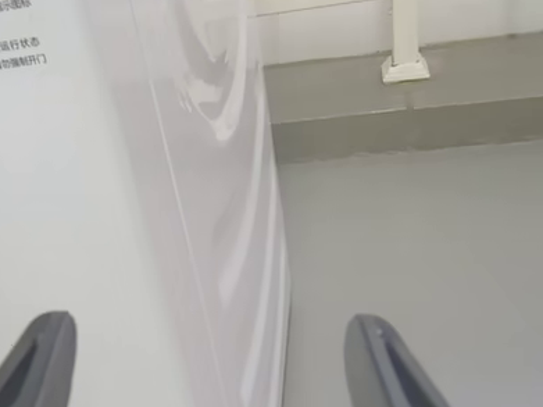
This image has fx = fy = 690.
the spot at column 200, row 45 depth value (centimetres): 37.6
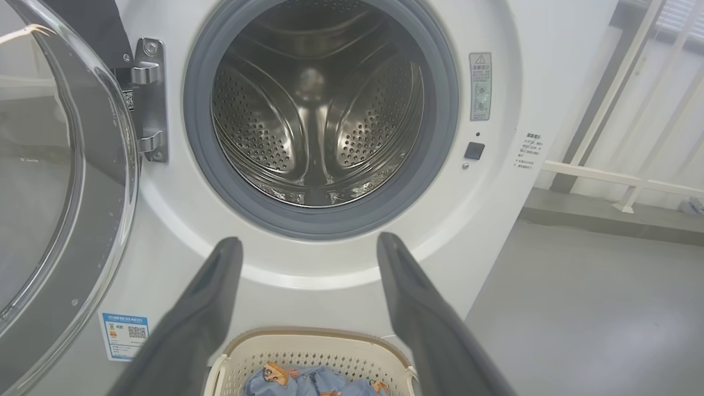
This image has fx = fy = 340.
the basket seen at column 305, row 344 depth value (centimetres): 54.4
